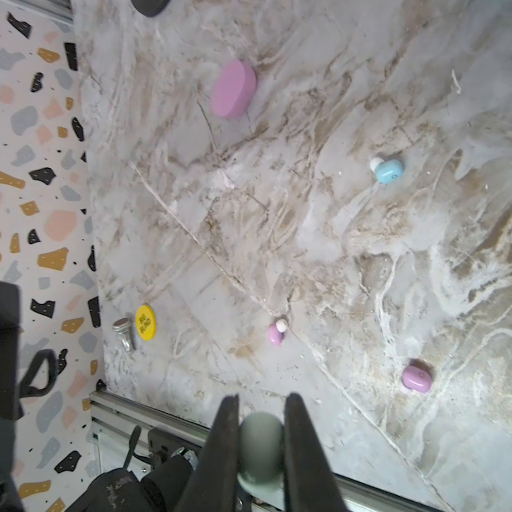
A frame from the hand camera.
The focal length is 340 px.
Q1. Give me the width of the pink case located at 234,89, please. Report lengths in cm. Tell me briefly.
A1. Edge to edge, the pink case located at 234,89 spans 4.5 centimetres.

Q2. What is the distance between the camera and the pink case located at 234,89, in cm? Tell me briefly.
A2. The distance between the lens and the pink case located at 234,89 is 36.7 centimetres.

